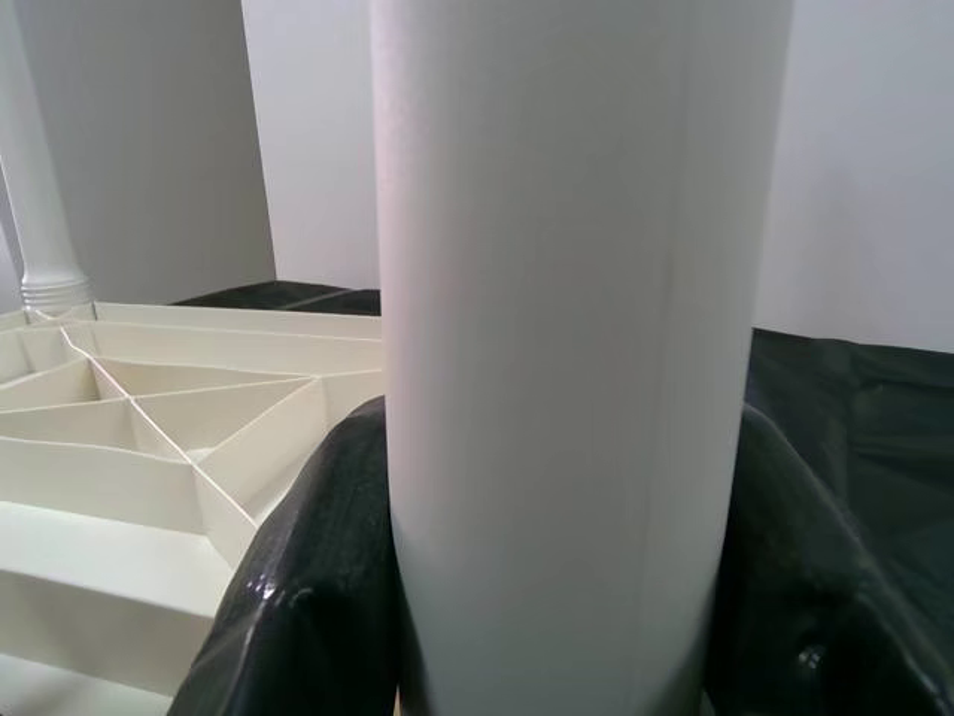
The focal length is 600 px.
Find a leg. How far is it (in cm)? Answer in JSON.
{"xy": [574, 299], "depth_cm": 5.3}
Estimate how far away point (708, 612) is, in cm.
6.1
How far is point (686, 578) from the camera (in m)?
0.058
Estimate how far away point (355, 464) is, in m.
0.065
